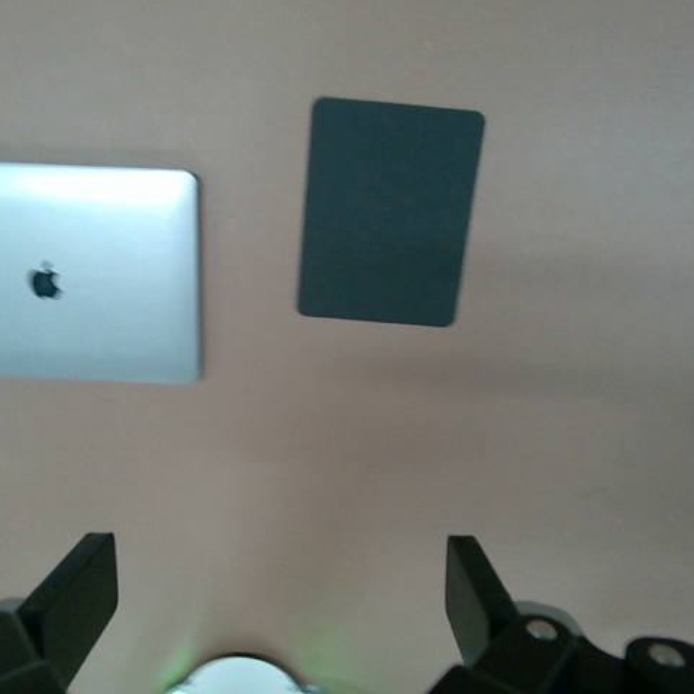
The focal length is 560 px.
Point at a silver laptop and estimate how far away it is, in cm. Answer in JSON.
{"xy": [29, 270], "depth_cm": 55.4}
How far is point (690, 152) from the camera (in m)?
0.539
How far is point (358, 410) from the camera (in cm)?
61.0
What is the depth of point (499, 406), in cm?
61.2
